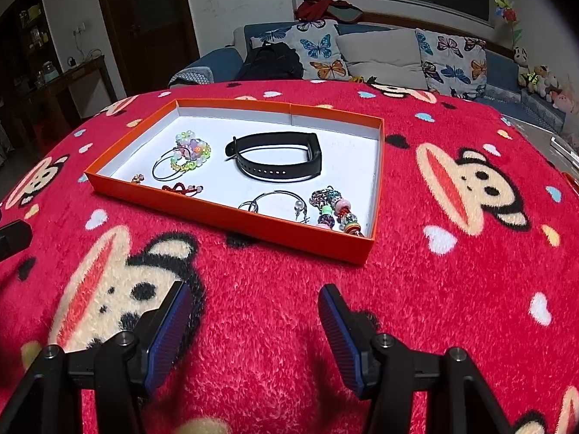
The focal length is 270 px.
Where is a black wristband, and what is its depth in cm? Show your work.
Position in the image: (310, 168)
Edge pixels: (235, 157), (321, 154)
Size in the image = sqrt((321 - 235)**2 + (157 - 154)**2) = 86 px
True size ~ 8.2 cm
Distance from the camera = focal length * true size / size in the image = 270 * 8.2 / 86 = 25.7 cm
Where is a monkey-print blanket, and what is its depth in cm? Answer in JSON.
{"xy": [476, 264], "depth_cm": 15.2}
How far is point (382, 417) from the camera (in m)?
0.044
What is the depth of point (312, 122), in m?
0.306
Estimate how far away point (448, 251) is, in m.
0.167
